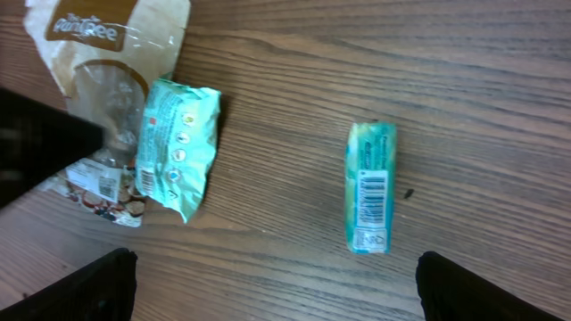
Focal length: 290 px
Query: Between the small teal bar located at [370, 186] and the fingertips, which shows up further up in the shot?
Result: the small teal bar located at [370, 186]
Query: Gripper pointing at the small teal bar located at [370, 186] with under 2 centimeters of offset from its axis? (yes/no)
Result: no
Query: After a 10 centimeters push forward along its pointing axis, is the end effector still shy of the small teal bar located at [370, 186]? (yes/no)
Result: no
